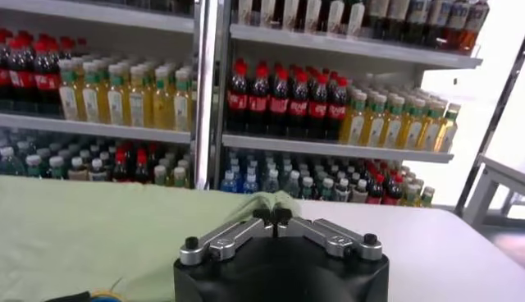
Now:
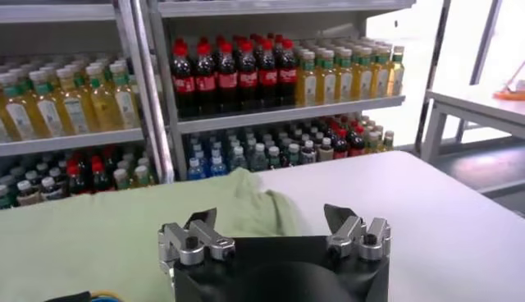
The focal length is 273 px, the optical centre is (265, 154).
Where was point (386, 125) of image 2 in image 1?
[427, 181]
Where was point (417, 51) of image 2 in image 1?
[473, 112]
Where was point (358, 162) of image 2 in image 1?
[397, 211]
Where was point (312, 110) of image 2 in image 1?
[353, 149]
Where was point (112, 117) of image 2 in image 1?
[166, 117]
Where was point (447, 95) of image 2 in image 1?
[500, 163]
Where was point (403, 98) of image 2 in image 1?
[451, 156]
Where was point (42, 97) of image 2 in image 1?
[113, 87]
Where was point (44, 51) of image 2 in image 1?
[123, 49]
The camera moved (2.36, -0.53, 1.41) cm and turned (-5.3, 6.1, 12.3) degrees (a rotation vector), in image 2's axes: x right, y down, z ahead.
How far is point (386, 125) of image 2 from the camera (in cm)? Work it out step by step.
Same point in image 1: (427, 181)
Lens distortion: small
Corrected for the turn = (427, 181) rotated by (5.3, -6.1, -12.3) degrees = (389, 125)
Shift in x = 389 - 386 = 3 px, too small to triangulate
Depth by eye ≈ 177.4 cm
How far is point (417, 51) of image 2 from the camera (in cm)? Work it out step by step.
Same point in image 1: (473, 112)
Lens distortion: small
Corrected for the turn = (473, 112) rotated by (5.3, -6.1, -12.3) degrees = (420, 51)
Shift in x = 420 - 417 = 3 px, too small to triangulate
Depth by eye ≈ 162.2 cm
